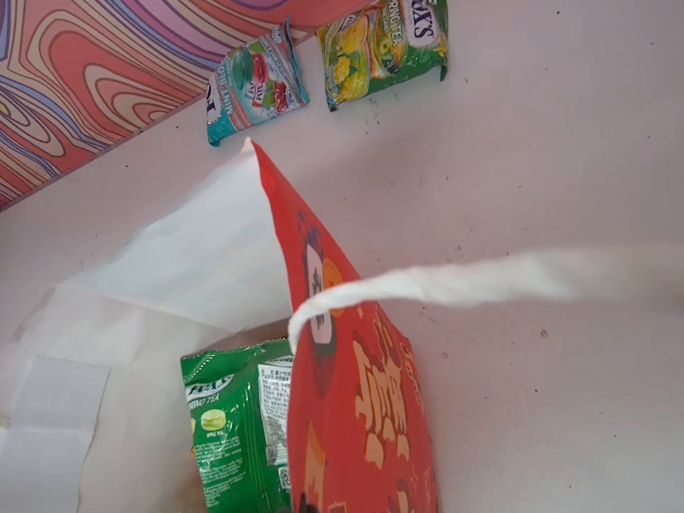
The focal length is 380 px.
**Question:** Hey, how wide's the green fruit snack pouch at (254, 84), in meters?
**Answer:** 0.134 m.

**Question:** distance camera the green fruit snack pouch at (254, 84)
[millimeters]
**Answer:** 503 mm.

